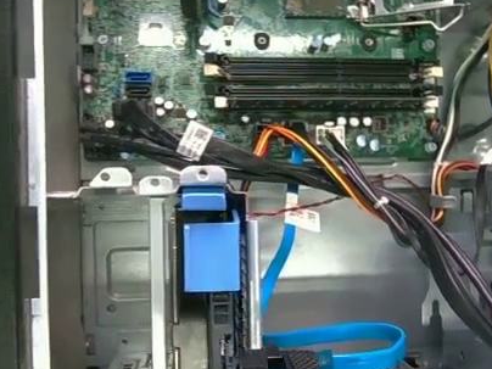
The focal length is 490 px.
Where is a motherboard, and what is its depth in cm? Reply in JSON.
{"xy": [241, 10], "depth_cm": 32.7}
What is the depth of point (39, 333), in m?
0.17
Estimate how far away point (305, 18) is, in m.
0.33
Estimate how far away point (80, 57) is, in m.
0.31
